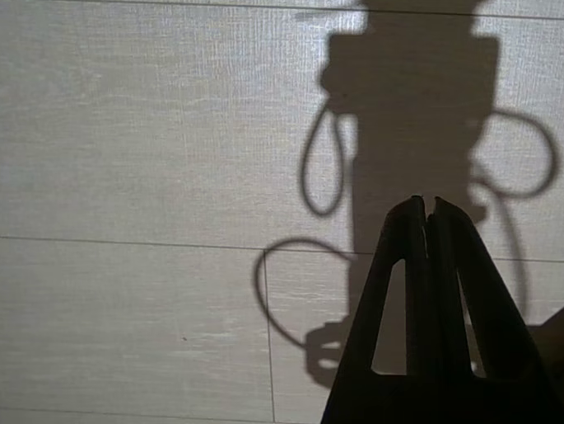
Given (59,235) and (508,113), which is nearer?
(508,113)

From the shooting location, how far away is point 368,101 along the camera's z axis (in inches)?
16.56

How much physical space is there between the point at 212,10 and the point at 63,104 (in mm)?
147

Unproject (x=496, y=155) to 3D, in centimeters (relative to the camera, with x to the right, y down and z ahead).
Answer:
(17.3, -4.7, 41.5)

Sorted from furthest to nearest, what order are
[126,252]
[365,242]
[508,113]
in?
[126,252]
[365,242]
[508,113]

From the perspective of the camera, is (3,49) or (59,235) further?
(59,235)

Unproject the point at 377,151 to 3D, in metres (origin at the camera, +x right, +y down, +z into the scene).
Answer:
(0.078, -0.050, 0.433)

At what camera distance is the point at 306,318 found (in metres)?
0.502

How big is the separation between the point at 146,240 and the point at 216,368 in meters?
0.145

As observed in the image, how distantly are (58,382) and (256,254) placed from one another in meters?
0.265

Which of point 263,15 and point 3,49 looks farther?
point 3,49

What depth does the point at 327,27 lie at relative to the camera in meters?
0.408

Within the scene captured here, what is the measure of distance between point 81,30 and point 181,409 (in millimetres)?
366

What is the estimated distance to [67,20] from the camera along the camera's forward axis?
447 mm

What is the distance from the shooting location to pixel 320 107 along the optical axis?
430mm

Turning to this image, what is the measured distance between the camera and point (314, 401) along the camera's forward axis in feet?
1.762

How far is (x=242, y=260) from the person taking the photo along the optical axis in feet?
1.616

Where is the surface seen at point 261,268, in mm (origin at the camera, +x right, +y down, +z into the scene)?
(-17, 51, 492)

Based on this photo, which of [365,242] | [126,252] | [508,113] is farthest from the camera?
[126,252]

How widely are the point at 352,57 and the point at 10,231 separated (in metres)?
0.344

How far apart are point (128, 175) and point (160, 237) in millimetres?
60

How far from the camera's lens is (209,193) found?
1.559 ft

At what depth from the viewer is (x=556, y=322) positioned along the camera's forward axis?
1.493 feet
